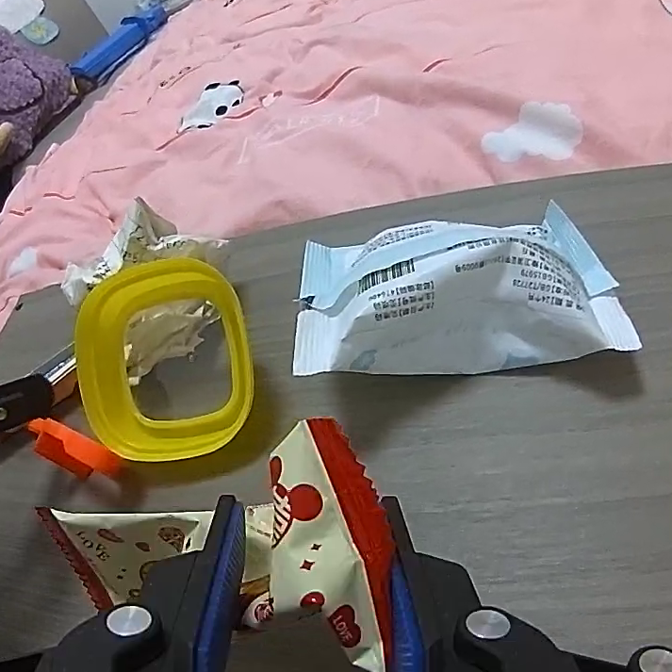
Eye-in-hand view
Comparing the red-and-white snack wrapper seen at (x=322, y=530) with the blue-white wrapper seen at (x=459, y=313), the nearer to the camera is the red-and-white snack wrapper.
The estimated width of the blue-white wrapper seen at (x=459, y=313) is five centimetres.
